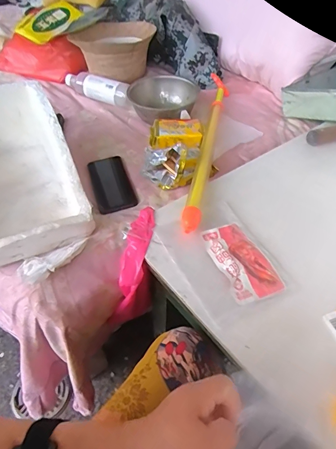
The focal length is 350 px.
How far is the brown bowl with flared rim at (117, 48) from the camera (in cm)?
102.5
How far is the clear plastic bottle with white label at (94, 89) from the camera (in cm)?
96.0
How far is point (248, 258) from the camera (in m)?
0.525
